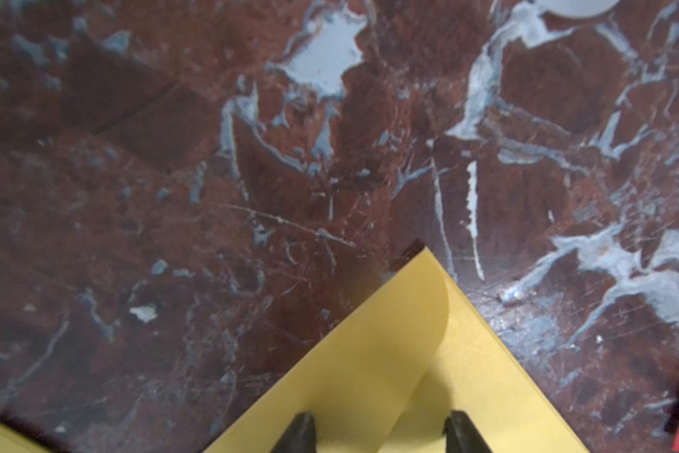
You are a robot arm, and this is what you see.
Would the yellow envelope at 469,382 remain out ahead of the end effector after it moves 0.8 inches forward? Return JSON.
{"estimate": false}
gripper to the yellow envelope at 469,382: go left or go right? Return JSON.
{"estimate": "right"}
